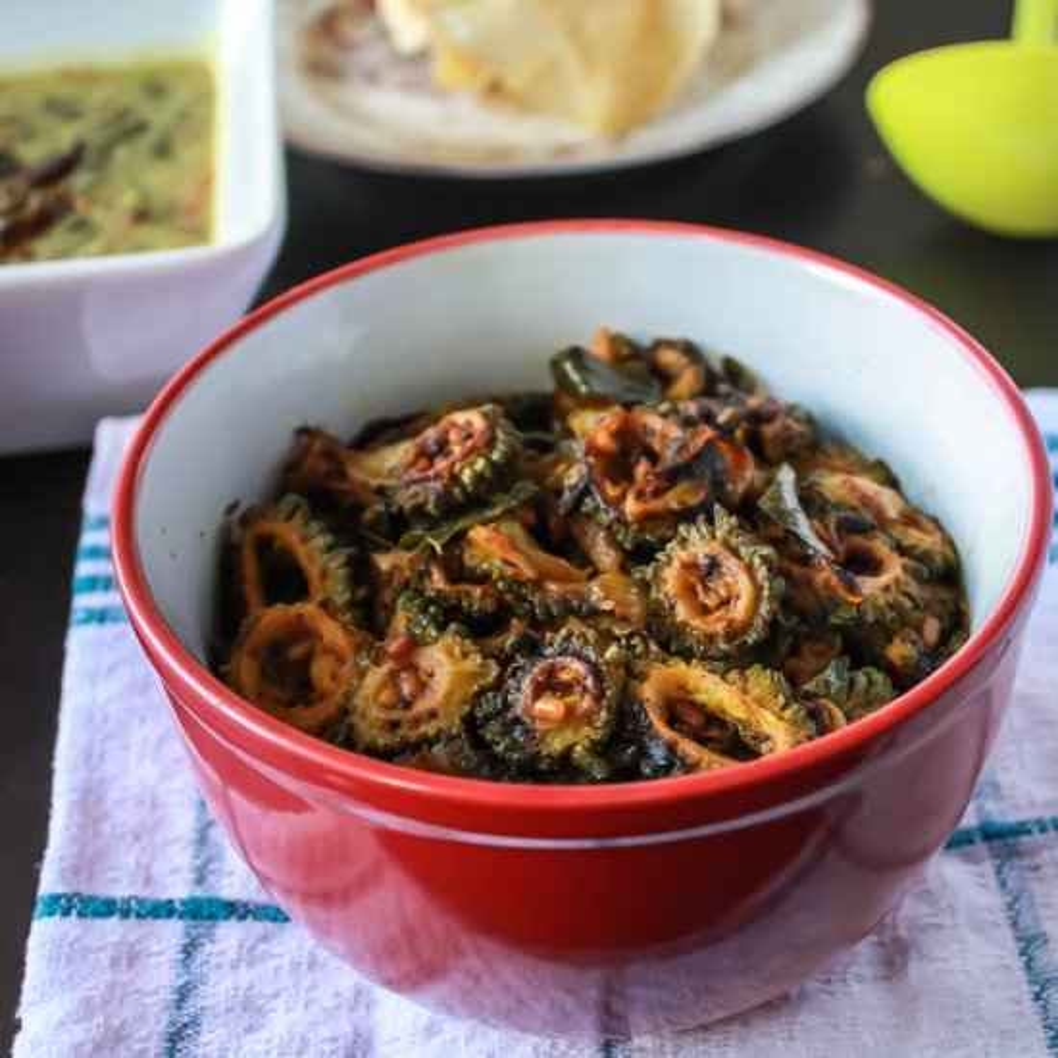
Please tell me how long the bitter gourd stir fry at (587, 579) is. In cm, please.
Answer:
12.8 centimetres
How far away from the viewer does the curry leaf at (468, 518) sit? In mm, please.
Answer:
408 millimetres
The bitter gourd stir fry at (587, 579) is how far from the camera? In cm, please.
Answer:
40.1 centimetres
